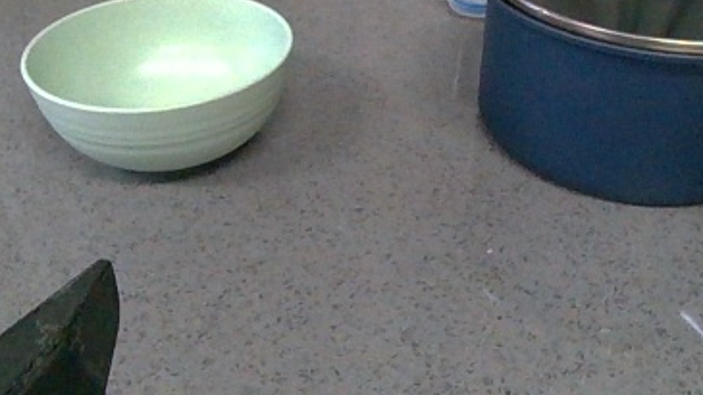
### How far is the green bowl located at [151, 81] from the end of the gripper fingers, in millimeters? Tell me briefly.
The fingertips are 372 mm from the green bowl.

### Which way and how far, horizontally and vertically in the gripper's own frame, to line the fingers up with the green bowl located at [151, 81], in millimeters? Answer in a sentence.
The gripper should go 128 mm to the left and 141 mm down.

